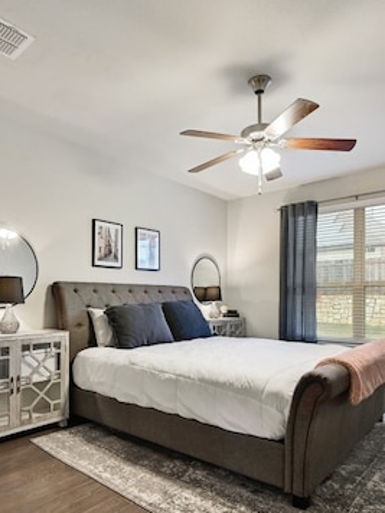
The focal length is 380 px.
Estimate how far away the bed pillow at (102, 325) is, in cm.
362.3
